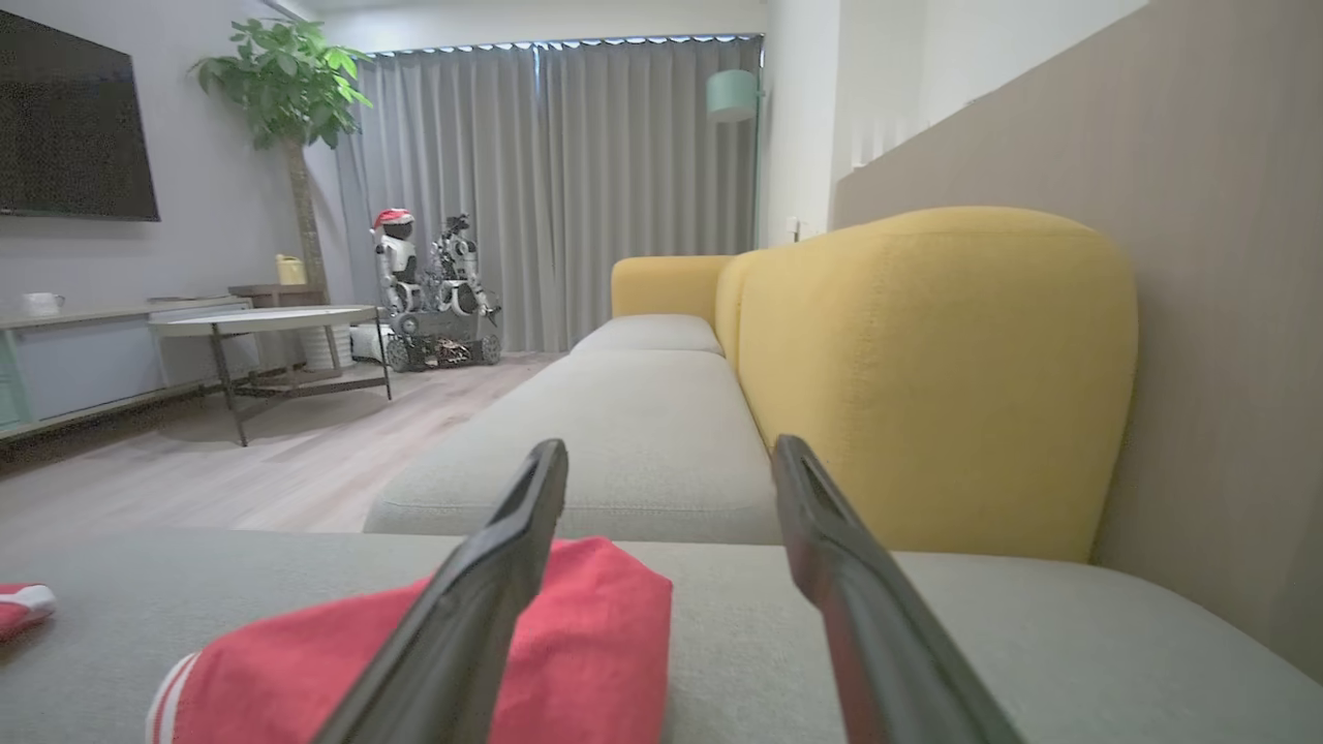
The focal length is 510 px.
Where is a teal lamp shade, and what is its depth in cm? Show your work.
Location: (732, 86)
Edges: (707, 96), (758, 96)
Span in the image = 758 − 707 = 51 px
Actual span ≈ 28.8 cm
Depth = focal length × actual span ÷ span in the image = 510 × 28.8 ÷ 51 = 288.0 cm
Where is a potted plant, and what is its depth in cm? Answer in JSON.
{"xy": [286, 73], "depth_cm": 257.2}
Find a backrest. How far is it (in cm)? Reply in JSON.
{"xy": [939, 323], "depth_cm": 49.0}
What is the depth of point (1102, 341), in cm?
48.2
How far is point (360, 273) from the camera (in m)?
3.730
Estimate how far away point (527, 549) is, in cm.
8.9
